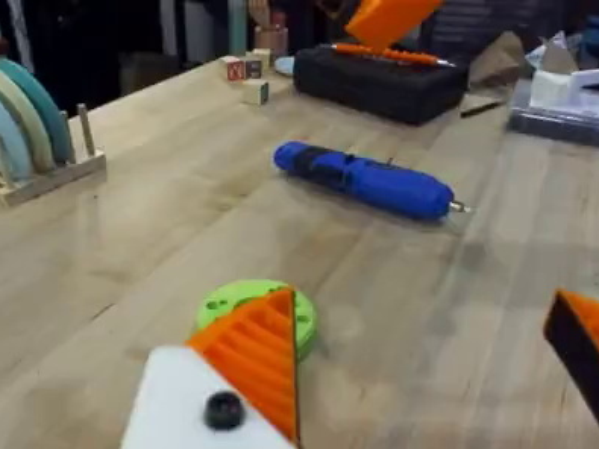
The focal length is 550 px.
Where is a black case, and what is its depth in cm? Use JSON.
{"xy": [407, 93], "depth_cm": 76.7}
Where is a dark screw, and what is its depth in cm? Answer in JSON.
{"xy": [225, 414], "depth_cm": 12.4}
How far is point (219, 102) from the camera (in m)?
0.833
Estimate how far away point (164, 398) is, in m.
0.132
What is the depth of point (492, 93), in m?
1.502
